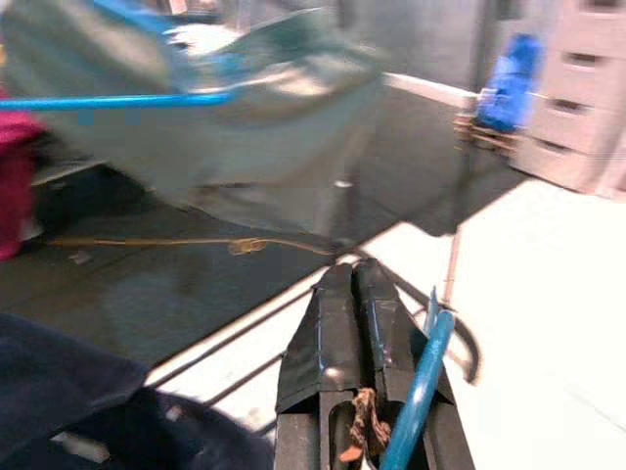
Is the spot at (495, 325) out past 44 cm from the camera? yes
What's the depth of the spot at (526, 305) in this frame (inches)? Estimated at 37.5 in.
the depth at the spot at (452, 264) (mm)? About 1065 mm from the camera.
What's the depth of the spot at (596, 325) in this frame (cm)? Depth: 89.6 cm.
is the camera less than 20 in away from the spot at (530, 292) no
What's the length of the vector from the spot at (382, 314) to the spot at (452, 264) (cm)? The distance is about 105.7 cm.
